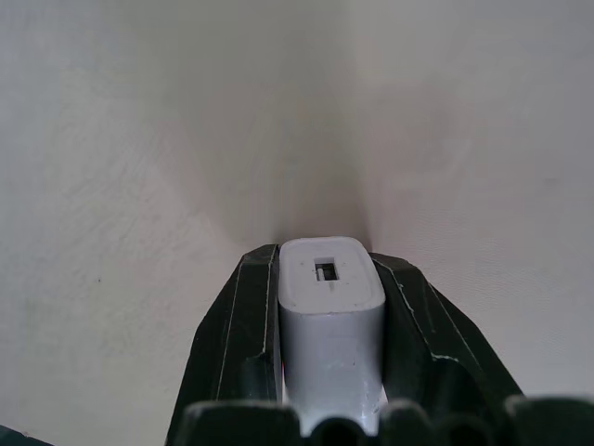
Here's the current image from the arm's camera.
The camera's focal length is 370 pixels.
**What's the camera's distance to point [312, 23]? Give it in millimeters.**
81 mm

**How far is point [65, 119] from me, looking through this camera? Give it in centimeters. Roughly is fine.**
9 cm

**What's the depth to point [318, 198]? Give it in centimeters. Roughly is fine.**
10 cm

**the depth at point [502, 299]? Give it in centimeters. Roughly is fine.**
11 cm

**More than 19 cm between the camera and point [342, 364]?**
no

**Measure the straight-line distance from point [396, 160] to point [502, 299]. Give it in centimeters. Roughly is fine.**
5 cm

